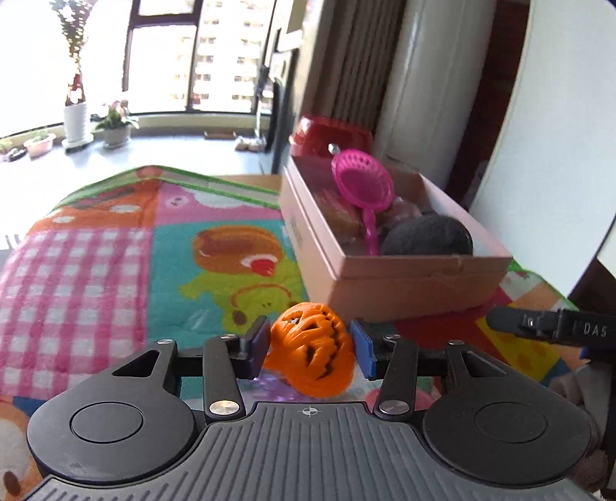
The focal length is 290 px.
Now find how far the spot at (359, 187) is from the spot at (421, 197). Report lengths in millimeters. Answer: Around 117 mm, point to point.
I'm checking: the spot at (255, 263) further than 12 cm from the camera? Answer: Yes.
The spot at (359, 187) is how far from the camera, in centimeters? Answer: About 32.8 cm.
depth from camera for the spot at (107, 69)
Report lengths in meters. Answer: Looks like 1.841 m.
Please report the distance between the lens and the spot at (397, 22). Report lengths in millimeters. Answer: 828 mm or so.
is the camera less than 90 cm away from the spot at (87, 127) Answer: No.
